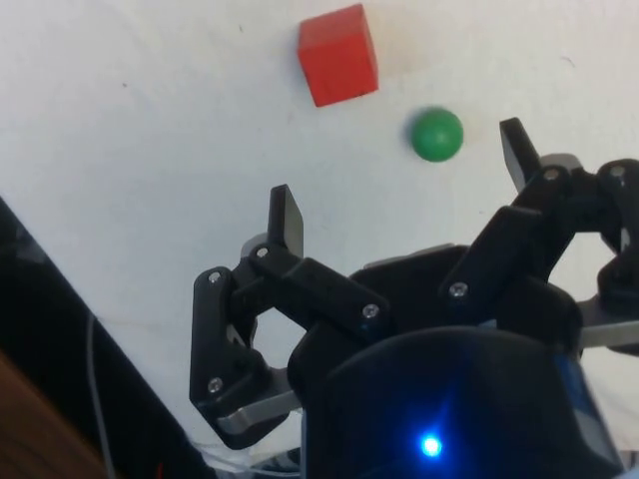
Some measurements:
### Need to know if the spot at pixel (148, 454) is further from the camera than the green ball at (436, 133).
Yes.

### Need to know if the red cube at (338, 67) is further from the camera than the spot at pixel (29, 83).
No.

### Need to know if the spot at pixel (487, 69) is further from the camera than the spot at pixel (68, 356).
No.

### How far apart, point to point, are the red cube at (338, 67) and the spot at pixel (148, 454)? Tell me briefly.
Around 938 mm.

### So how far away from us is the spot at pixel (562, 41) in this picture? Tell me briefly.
The camera is 470 mm from the spot at pixel (562, 41).

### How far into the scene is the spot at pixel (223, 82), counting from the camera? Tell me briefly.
The spot at pixel (223, 82) sits about 504 mm away.

